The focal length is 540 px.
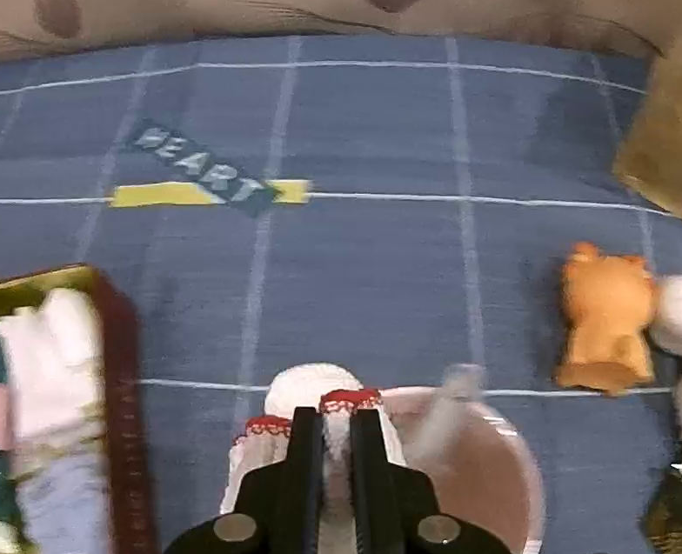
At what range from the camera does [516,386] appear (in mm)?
276

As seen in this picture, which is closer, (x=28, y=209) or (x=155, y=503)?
(x=155, y=503)

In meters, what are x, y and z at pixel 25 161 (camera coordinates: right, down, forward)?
(-0.252, -0.093, 0.367)

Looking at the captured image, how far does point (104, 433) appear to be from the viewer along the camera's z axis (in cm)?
22.3

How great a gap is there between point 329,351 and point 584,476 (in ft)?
0.515

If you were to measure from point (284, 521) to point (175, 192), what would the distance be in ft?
0.994

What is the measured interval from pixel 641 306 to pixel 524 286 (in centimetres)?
7.3

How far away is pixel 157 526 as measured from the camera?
9.72 inches

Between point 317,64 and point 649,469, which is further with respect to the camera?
point 317,64

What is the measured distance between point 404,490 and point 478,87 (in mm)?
353

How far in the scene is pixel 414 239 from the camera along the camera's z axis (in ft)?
1.051

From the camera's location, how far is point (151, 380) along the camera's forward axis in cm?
28.7

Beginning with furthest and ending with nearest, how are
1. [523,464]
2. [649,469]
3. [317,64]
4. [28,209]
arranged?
[317,64]
[28,209]
[649,469]
[523,464]

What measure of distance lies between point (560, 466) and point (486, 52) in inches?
12.34

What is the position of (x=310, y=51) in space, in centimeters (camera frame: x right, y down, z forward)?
(-2.4, -18.0, 39.9)

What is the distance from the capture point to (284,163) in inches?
13.80

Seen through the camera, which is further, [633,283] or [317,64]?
[317,64]

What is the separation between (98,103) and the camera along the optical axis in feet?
1.277

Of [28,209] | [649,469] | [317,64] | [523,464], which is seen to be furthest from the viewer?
[317,64]

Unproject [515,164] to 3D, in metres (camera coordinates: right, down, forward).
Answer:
(0.119, -0.076, 0.344)

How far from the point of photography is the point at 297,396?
0.145 metres

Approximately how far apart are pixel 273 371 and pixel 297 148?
0.511 feet

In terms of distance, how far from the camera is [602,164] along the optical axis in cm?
34.3
